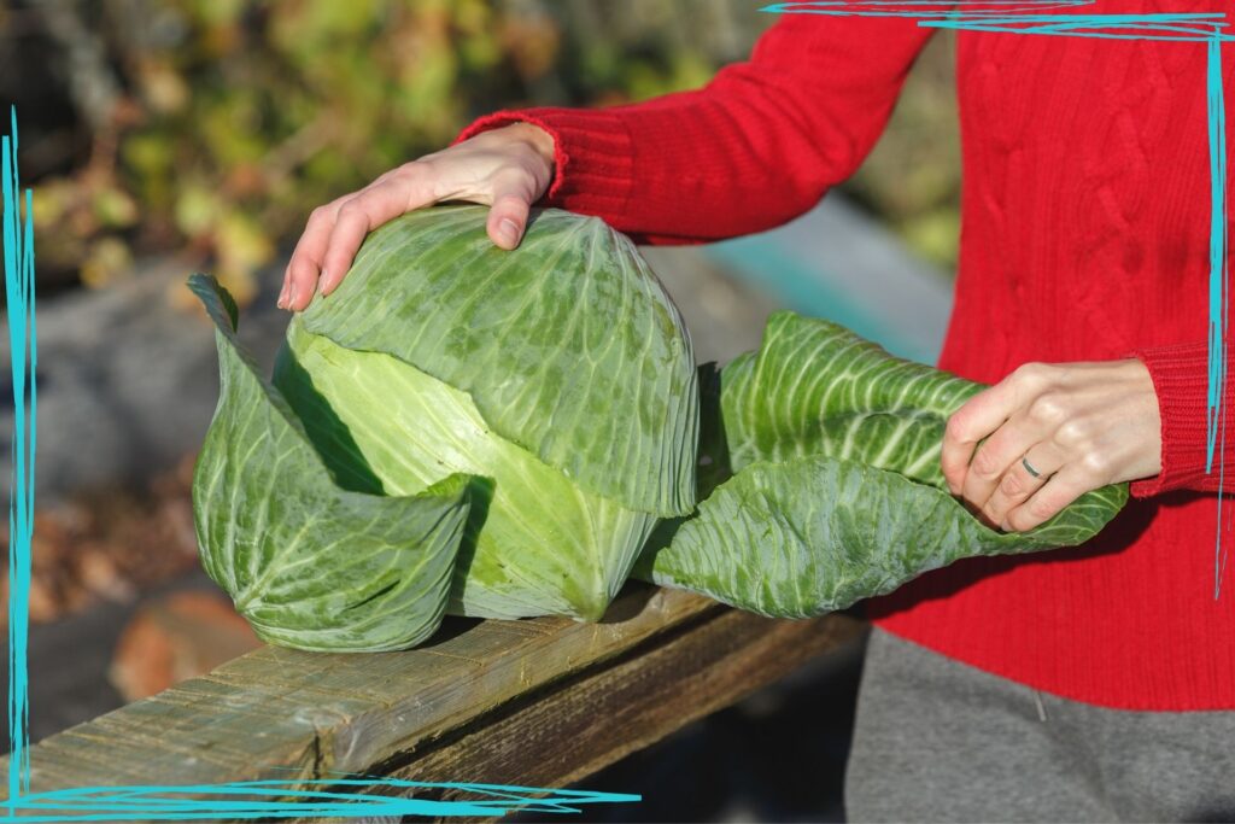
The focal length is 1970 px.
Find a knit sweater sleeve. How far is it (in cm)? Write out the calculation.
Location: (732, 134)
Edges: (548, 200), (929, 34)
Apparent size = √((929 - 548)² + (200 - 34)²) = 416 px
True size ≈ 27.2 cm
Distance from the camera = focal length × true size / apparent size = 1970 × 27.2 / 416 = 128.8 cm
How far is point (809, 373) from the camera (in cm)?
115.7
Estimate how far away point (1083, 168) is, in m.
1.145
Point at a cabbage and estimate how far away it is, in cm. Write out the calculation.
Location: (561, 451)
Edges: (212, 436), (1124, 488)
Apparent size = √((1124 - 212)² + (488 - 436)²) = 913 px
True size ≈ 48.4 cm
Distance from the camera = focal length × true size / apparent size = 1970 × 48.4 / 913 = 104.4 cm
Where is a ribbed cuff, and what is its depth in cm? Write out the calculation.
Location: (578, 156)
Edges: (498, 111), (631, 190)
Apparent size = √((631 - 498)² + (190 - 111)²) = 155 px
True size ≈ 9.4 cm
Distance from the camera = focal length × true size / apparent size = 1970 × 9.4 / 155 = 119.5 cm
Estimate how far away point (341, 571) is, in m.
0.995
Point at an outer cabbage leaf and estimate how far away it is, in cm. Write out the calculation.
Location: (836, 479)
Edges: (659, 531), (1125, 486)
Apparent size = √((1125 - 659)² + (531 - 486)²) = 468 px
True size ≈ 26.0 cm
Distance from the camera = focal length × true size / apparent size = 1970 × 26.0 / 468 = 109.4 cm
